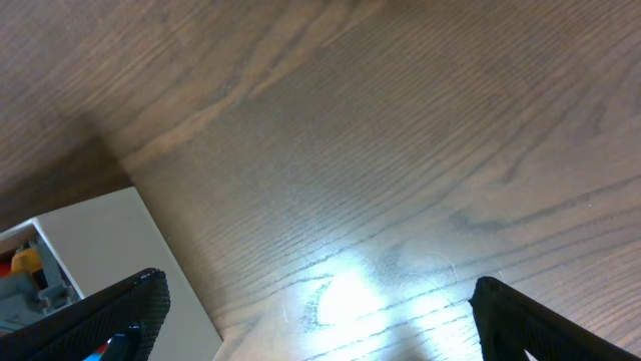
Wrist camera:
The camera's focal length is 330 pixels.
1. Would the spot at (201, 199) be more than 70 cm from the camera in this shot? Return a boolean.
false
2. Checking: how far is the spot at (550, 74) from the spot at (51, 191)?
roughly 47.1 cm
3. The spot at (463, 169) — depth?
Around 27.7 cm.
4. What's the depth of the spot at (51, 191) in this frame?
Estimated at 32.8 cm.
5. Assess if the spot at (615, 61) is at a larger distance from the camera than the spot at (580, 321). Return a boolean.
false
